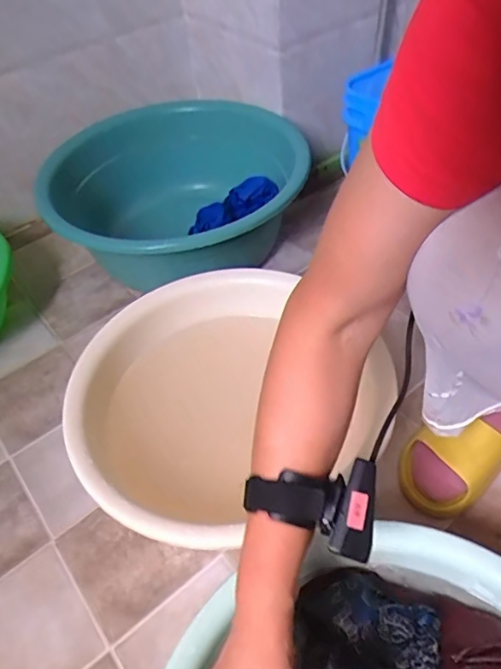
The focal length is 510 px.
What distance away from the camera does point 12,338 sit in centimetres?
85.4

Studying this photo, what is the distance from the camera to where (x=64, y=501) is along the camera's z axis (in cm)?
65.2

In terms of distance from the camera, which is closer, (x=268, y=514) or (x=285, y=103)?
(x=268, y=514)

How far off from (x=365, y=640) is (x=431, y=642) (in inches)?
2.28

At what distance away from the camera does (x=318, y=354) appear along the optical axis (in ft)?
1.215

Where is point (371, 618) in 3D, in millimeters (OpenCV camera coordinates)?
(101, 238, 424)

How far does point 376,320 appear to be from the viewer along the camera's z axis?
1.240 feet

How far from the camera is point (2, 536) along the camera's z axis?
2.078 ft

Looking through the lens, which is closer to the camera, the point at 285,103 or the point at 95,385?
the point at 95,385

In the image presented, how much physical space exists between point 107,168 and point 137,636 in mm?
782

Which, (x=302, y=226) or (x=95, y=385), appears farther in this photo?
(x=302, y=226)

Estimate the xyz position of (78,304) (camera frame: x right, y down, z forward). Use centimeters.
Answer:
(-30.5, -5.2, 89.6)

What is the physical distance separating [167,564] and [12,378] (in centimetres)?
40.5

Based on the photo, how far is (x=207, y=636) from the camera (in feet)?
1.401

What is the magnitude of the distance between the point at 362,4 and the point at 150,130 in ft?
1.502

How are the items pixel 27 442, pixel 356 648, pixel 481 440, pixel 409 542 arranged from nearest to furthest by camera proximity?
pixel 356 648, pixel 409 542, pixel 481 440, pixel 27 442

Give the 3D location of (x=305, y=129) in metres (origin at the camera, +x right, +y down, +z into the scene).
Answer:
(0.107, -0.397, 0.980)

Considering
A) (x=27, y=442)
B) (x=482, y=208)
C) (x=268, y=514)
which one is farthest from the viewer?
(x=27, y=442)

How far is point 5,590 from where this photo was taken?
1.924 ft

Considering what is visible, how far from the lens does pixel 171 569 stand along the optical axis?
0.589 meters

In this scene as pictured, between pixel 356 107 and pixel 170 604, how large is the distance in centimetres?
81.3

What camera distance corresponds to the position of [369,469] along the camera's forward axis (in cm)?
37.3

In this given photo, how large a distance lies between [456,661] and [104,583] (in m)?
0.377
